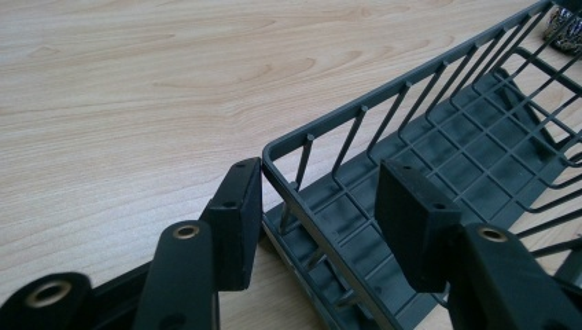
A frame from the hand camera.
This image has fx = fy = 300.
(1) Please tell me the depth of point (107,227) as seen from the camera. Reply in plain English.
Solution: I'd estimate 18.3 centimeters.
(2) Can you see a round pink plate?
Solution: no
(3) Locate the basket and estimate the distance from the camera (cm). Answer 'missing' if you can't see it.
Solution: (438,145), 23.7 centimeters
